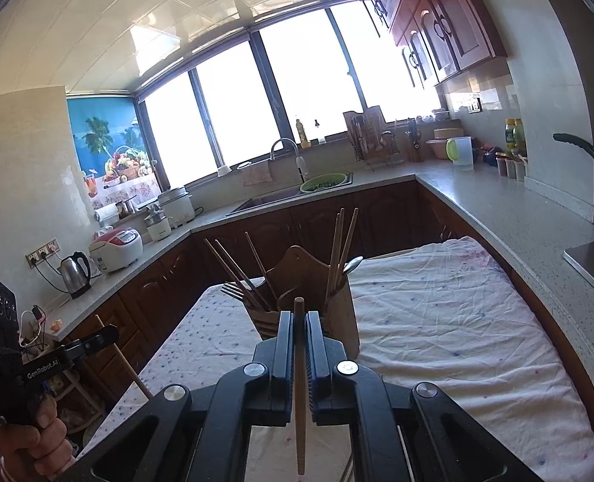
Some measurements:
1. Checking: how far is the pale speckled stone counter at pixel (501, 207) from my camera right now?
[a] 56 cm
[b] 28 cm
[c] 39 cm
a
2. Tell me the distance from the viewpoint to the steel electric kettle at pixel (74, 274).
[a] 186 cm
[b] 102 cm
b
3. Depth of the surface at (291, 49) from the viewer?
[a] 86 cm
[b] 334 cm
[c] 170 cm
[d] 44 cm
c
4. Who's farther from the camera here, the surface at (253, 346) or the surface at (325, 145)?
[a] the surface at (253, 346)
[b] the surface at (325, 145)
b
